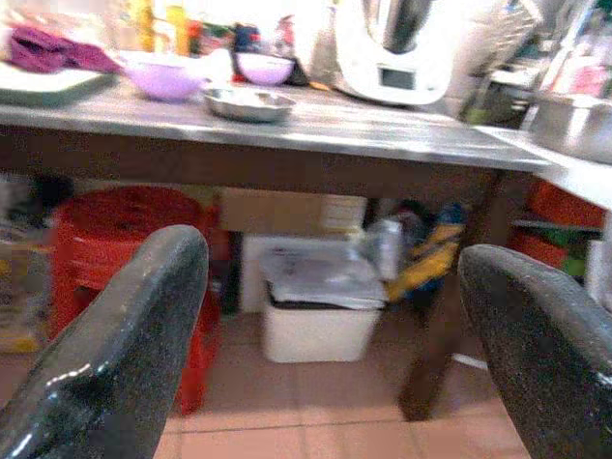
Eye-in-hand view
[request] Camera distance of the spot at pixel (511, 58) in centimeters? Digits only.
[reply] 109.7
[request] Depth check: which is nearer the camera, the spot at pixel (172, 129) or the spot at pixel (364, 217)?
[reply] spot at pixel (172, 129)
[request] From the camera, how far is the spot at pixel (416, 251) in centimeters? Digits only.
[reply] 112.4
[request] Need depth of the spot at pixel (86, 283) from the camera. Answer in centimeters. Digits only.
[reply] 76.5
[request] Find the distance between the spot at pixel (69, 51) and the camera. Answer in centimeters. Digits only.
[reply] 71.4
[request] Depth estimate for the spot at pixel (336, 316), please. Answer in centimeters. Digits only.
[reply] 103.1
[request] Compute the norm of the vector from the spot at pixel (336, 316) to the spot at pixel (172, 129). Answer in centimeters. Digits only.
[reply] 67.0
